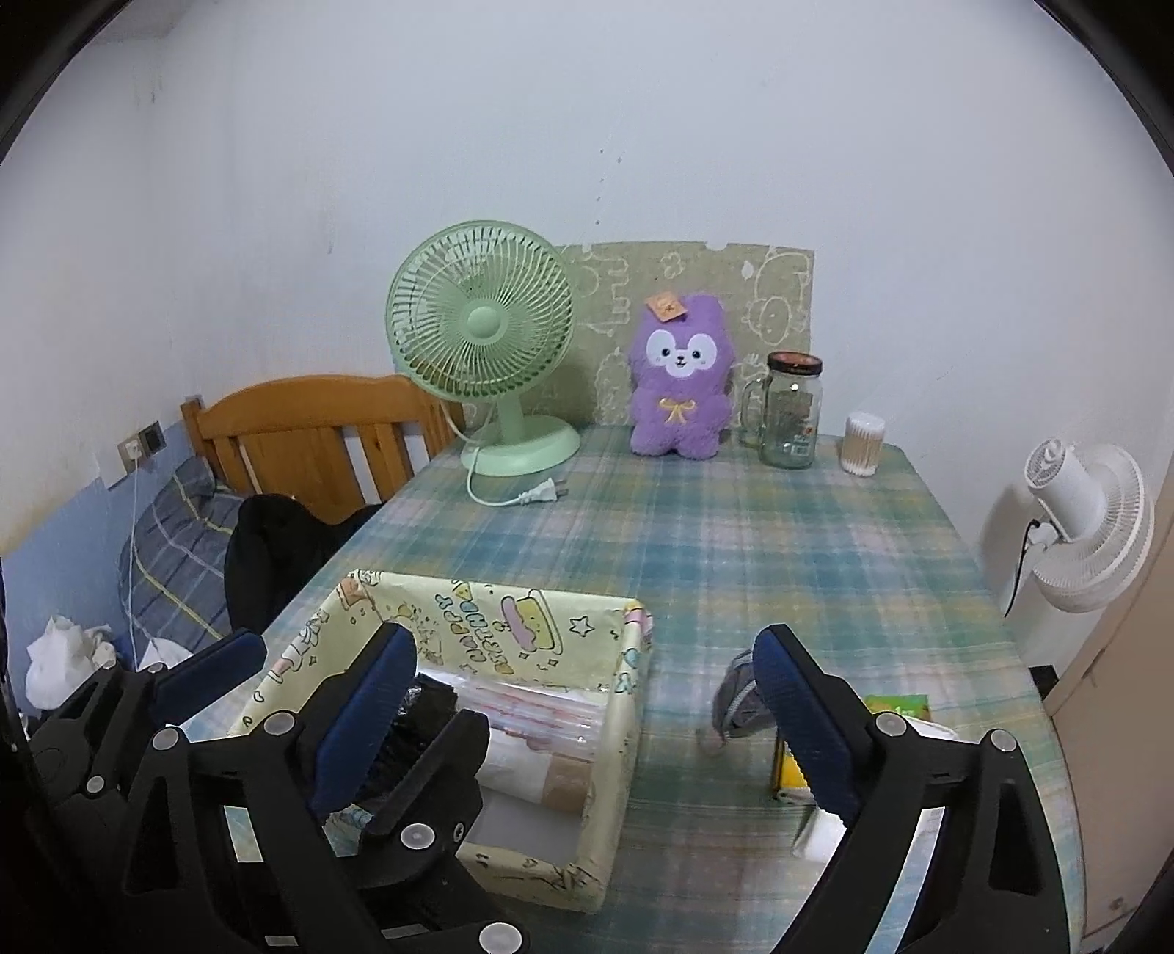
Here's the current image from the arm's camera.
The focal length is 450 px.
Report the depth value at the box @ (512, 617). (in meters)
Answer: Looks like 0.259 meters.
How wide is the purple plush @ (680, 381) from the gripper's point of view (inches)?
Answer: Somewhere near 5.4 inches.
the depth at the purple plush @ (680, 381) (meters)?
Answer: It's roughly 0.547 meters from the lens.
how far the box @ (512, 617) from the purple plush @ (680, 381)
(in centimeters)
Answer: 40.0 centimeters
